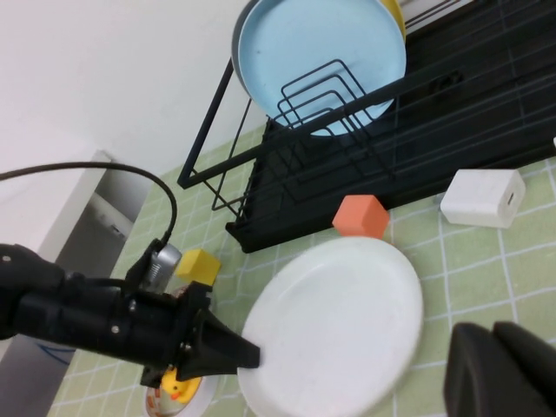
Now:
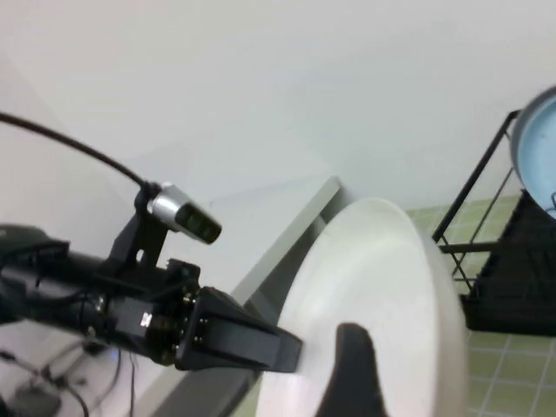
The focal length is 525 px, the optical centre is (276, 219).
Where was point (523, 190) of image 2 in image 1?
[269, 115]
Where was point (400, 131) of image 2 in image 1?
[147, 86]
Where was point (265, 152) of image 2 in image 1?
[16, 143]
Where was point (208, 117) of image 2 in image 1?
out of view
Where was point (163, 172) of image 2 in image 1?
out of view
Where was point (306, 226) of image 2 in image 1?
[81, 210]
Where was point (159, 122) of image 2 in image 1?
out of view
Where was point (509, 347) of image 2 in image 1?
[278, 255]
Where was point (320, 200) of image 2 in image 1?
[90, 178]
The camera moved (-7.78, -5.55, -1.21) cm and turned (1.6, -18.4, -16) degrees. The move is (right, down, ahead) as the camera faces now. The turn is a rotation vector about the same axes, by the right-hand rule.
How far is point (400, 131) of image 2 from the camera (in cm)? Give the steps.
In image 1: (147, 86)
Lens distortion: small
Corrected for the turn = (147, 86) rotated by (-1.6, 18.4, 16) degrees = (355, 97)
Shift in x = 355 - 400 = -45 px
Pixels from centre = 355 - 276 = 79 px
Depth = (focal length · move right - pixels from centre · move ahead) / shift = (525 · (-7.78) - 79 · (-1.21)) / (-45) = (-4084.5 - (-95.59)) / (-45) = -3988.91 / (-45) = 88.6 cm
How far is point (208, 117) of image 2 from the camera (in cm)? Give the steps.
In image 1: out of view, so can't triangulate
Depth ≈ 118.0 cm
